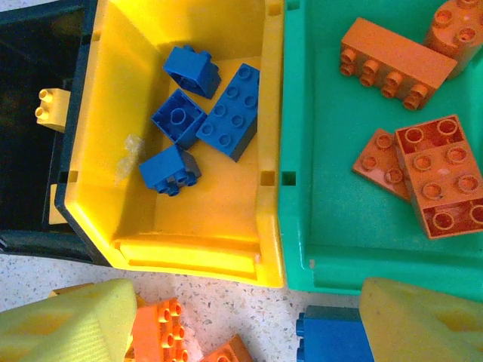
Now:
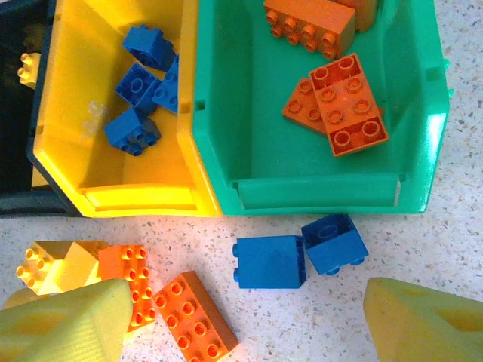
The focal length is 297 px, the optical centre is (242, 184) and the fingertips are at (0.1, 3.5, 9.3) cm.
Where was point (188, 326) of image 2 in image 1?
out of view
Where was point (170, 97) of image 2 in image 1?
[220, 136]
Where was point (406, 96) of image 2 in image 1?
out of view
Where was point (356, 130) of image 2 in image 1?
[460, 212]
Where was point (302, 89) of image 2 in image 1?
[379, 144]
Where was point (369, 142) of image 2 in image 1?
[476, 228]
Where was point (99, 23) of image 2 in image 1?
[139, 40]
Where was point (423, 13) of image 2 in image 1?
out of view
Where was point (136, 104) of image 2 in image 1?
[178, 139]
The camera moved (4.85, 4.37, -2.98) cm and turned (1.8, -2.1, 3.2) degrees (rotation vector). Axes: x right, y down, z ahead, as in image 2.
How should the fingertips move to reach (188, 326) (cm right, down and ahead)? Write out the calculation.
Match in image 1: out of view, so can't triangulate
Depth ≈ 20.5 cm
Right of the camera = (x - centre x) · depth / focal length = (188 - 242) · 20.5 / 297 = -3.7 cm
Down from the camera = (y - centre y) · depth / focal length = (326 - 184) · 20.5 / 297 = 9.8 cm
From the fingertips = (right, down, depth) - fingertips = (-3.7, 9.8, 20.5) - (0.1, 3.5, 9.3) = (-3.8, 6.3, 11.2) cm
If I closed now, would that point be between the fingertips? no
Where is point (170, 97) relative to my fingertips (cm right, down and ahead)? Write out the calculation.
Match in image 1: (220, 136)
Lens distortion: small
With the camera's turn undone = (220, 136) rotated by (-1.8, 2.1, -3.2) degrees = (229, 147)
Shift in x = 229 - 170 = 59 px
Pixels from centre = 229 - 242 = -13 px
Depth = (focal length · move right - pixels from centre · move ahead) / shift = (297 · 4.85 - (-13) · (-2.98)) / 59 = (1440.45 - 38.74) / 59 = 1401.71 / 59 = 23.8 cm
Right of the camera = (x - centre x) · depth / focal length = (170 - 242) · 23.8 / 297 = -5.8 cm
Down from the camera = (y - centre y) · depth / focal length = (97 - 184) · 23.8 / 297 = -7.0 cm
From the fingertips = (right, down, depth) - fingertips = (-5.8, -7.0, 23.8) - (0.1, 3.5, 9.3) = (-5.9, -10.5, 14.5) cm
If I closed now, would that point be between the fingertips? no
